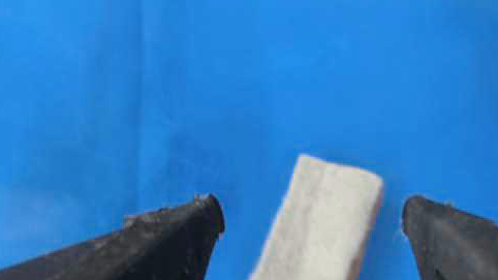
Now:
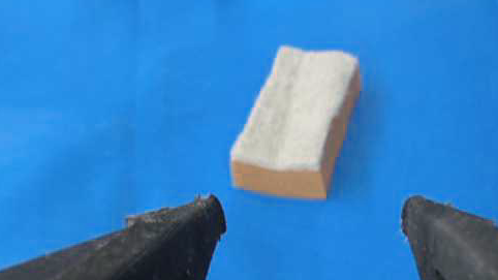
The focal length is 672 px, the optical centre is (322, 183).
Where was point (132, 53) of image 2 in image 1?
[136, 121]
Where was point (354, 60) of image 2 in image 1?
[379, 182]
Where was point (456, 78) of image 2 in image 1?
[483, 202]
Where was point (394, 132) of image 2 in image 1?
[413, 268]
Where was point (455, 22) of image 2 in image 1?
[487, 125]
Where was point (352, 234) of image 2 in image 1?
out of view
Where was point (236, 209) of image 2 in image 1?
out of view
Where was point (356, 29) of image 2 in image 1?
[381, 121]
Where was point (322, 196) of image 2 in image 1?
out of view
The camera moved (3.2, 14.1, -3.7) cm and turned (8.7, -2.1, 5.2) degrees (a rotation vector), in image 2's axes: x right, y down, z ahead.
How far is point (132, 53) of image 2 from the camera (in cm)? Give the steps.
Same point in image 1: (136, 121)
Lens distortion: small
Corrected for the turn = (136, 121) rotated by (-8.7, 2.1, -5.2) degrees = (162, 239)
Parallax in y = 239 − 53 = 186 px
Pixels from centre = 239 − 183 = 56 px
Depth = (focal length × move down − pixels from centre × move ahead) / parallax = (672 × 14.1 − 56 × (-3.7)) / 186 = (9475.2 − (-207.2)) / 186 = 9682.4 / 186 = 52.1 cm
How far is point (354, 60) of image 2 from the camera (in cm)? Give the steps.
Same point in image 1: (379, 182)
Lens distortion: small
Corrected for the turn = (379, 182) rotated by (-8.7, 2.1, -5.2) degrees = (409, 278)
Parallax in y = 278 − 60 = 218 px
Pixels from centre = 278 − 183 = 95 px
Depth = (focal length × move down − pixels from centre × move ahead) / parallax = (672 × 14.1 − 95 × (-3.7)) / 218 = (9475.2 − (-351.5)) / 218 = 9826.7 / 218 = 45.1 cm
